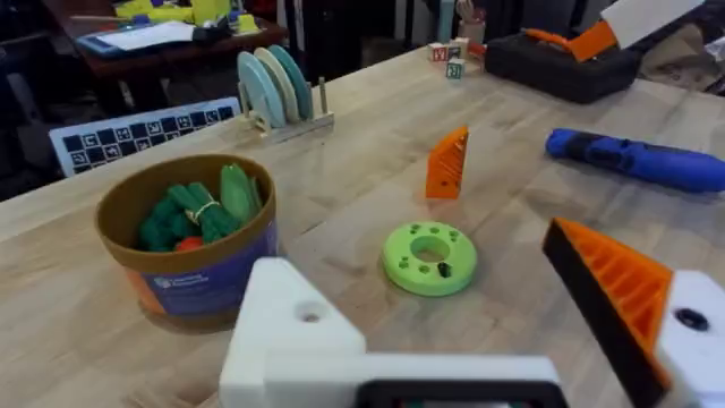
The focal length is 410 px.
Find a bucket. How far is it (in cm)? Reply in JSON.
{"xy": [187, 282], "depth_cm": 30.0}
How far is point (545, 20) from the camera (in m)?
1.697
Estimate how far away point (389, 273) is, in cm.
39.2
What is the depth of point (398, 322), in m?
0.354
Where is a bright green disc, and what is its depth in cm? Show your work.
Position in the image: (428, 251)
Opposite edges: (383, 259), (476, 259)
Size in the image = 476 - 383 = 93 px
True size ≈ 8.7 cm
Distance from the camera = focal length * true size / size in the image = 410 * 8.7 / 93 = 38.4 cm
